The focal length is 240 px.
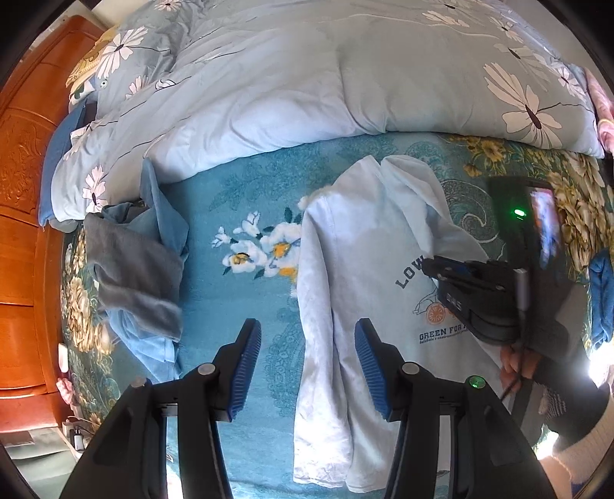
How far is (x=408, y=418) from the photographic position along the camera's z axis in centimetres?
5.4

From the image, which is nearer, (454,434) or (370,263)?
(454,434)

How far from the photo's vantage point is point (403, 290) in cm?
21.6

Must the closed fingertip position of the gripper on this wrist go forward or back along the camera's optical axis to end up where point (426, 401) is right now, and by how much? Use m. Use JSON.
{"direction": "back", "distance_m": 0.072}

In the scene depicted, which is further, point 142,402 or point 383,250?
point 383,250

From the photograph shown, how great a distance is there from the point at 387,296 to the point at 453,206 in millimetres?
128

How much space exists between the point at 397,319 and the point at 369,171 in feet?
0.495

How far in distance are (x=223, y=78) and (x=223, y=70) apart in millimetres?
25

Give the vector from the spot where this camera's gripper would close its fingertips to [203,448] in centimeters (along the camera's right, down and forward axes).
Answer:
(-2.7, 1.6, -8.7)

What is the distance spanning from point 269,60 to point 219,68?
0.101 m

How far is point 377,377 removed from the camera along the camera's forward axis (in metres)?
0.081

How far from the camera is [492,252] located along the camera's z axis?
0.659ft

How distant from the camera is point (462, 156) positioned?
0.219m

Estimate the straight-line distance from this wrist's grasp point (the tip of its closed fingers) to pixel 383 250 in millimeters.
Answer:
131

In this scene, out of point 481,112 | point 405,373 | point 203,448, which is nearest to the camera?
point 203,448

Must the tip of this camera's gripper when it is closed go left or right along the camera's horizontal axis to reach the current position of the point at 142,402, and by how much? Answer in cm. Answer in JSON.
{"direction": "left", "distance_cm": 5.5}

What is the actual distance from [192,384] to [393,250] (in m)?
0.206

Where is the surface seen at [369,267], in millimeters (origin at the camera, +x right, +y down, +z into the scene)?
(64, 6, 229)

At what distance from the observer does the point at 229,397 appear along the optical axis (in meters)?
0.068

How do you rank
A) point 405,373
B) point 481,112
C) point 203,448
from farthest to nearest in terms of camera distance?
point 481,112 → point 405,373 → point 203,448

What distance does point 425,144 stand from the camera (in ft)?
0.773

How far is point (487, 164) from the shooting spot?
20.8cm

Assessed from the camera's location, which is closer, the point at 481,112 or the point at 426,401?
the point at 426,401

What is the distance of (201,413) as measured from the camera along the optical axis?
0.056m

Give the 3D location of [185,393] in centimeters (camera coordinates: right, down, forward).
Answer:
(-4.0, 4.5, 6.4)

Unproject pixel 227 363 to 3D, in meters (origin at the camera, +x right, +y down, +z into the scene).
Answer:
(-0.031, 0.040, 0.084)

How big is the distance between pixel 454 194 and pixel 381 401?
0.241 metres
